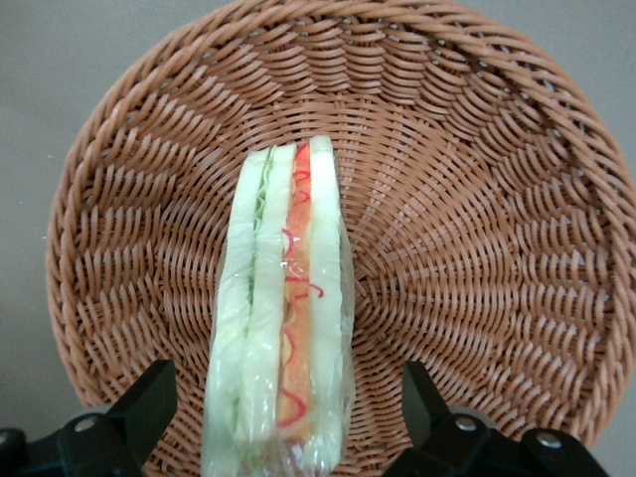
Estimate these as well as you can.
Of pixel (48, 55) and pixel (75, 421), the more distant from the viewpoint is pixel (48, 55).
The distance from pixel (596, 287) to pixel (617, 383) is 45 millimeters.
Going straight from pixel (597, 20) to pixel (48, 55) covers 316 millimeters.
